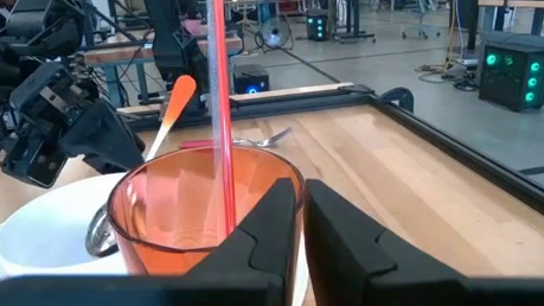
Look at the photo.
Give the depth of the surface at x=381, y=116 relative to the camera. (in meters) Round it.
0.7 m

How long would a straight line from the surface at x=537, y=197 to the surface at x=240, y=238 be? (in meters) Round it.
0.5 m

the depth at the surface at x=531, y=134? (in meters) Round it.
2.6 m

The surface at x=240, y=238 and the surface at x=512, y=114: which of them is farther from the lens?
The surface at x=512, y=114

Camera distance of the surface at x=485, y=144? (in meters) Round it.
2.5 m

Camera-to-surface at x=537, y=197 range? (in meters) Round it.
0.4 m

